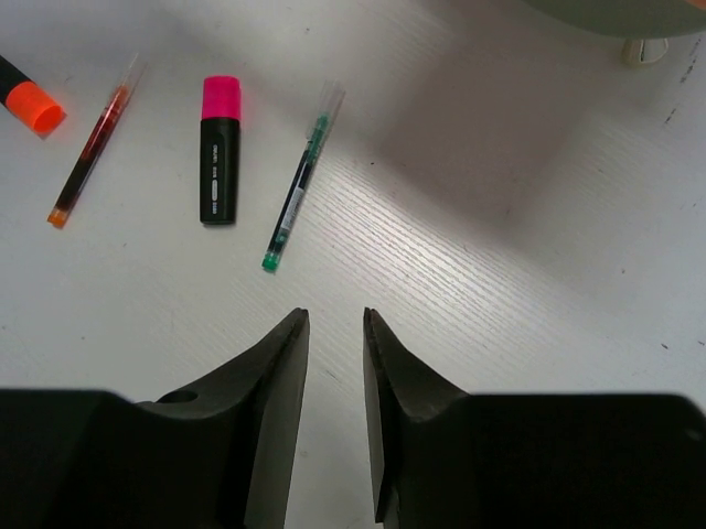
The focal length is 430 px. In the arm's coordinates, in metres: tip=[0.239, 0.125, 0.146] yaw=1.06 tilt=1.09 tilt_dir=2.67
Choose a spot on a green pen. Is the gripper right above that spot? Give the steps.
Green pen: at (332, 96)
Spot straight below the gripper: (358, 337)
Gap right in the picture ≈ -0.019 m
Gap up in the picture ≈ 0.171 m
Picture right, in the arm's axes = (cos(yaw), sin(yaw)) = (cos(1.06), sin(1.06)) = (0.489, 0.872)
Picture up, in the arm's axes = (-sin(yaw), cos(yaw)) = (-0.872, 0.489)
Move = gap right × picture right + gap up × picture up = -0.019 × (0.489, 0.872) + 0.171 × (-0.872, 0.489) = (-0.158, 0.067) m
Goal = tip + move = (0.239, 0.125) + (-0.158, 0.067) = (0.081, 0.192) m
Distance to move = √((-0.158)² + 0.067²) = 0.172 m
Lined up (within 0.02 m)? 0.172 ≥ 0.02, so no
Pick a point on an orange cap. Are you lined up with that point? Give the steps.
Orange cap: at (28, 101)
Spot straight below the gripper: (358, 337)
Gap right in the picture ≈ -0.241 m
Gap up in the picture ≈ 0.166 m
Picture right, in the arm's axes = (cos(yaw), sin(yaw)) = (cos(1.06), sin(1.06)) = (0.489, 0.872)
Picture up, in the arm's axes = (-sin(yaw), cos(yaw)) = (-0.872, 0.489)
Move = gap right × picture right + gap up × picture up = -0.241 × (0.489, 0.872) + 0.166 × (-0.872, 0.489) = (-0.263, -0.129) m
Goal = tip + move = (0.239, 0.125) + (-0.263, -0.129) = (-0.024, -0.004) m
Distance to move = √((-0.263)² + (-0.129)²) = 0.293 m
Lined up (within 0.02 m)? 0.293 ≥ 0.02, so no
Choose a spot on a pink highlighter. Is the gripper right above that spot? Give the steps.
Pink highlighter: at (218, 110)
Spot straight below the gripper: (358, 337)
Gap right in the picture ≈ -0.096 m
Gap up in the picture ≈ 0.153 m
Picture right, in the arm's axes = (cos(yaw), sin(yaw)) = (cos(1.06), sin(1.06)) = (0.489, 0.872)
Picture up, in the arm's axes = (-sin(yaw), cos(yaw)) = (-0.872, 0.489)
Move = gap right × picture right + gap up × picture up = -0.096 × (0.489, 0.872) + 0.153 × (-0.872, 0.489) = (-0.180, -0.009) m
Goal = tip + move = (0.239, 0.125) + (-0.180, -0.009) = (0.059, 0.116) m
Distance to move = √((-0.180)² + (-0.009)²) = 0.180 m
Lined up (within 0.02 m)? 0.180 ≥ 0.02, so no
